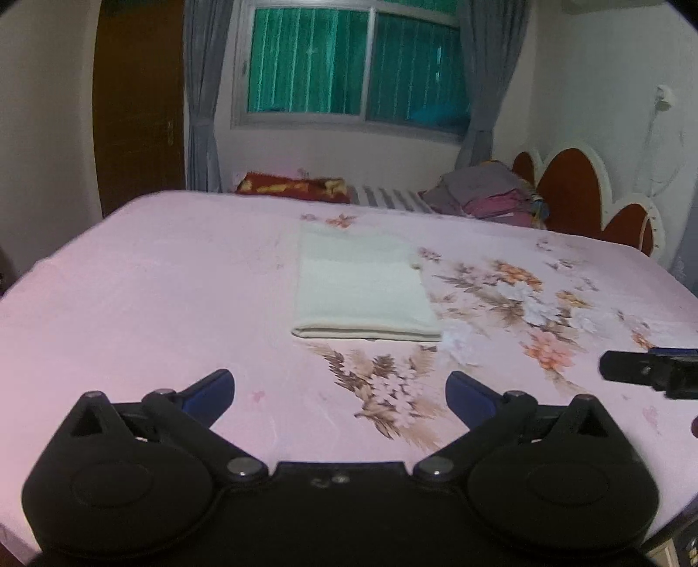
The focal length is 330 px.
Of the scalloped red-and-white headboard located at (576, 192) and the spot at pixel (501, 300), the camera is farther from the scalloped red-and-white headboard located at (576, 192).
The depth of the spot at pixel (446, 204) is 1.8 m.
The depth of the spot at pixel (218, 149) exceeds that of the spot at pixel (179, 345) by 1.6 m.
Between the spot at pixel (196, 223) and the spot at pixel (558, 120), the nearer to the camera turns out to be the spot at pixel (196, 223).
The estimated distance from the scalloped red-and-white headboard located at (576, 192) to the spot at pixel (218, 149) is 2.2 m.
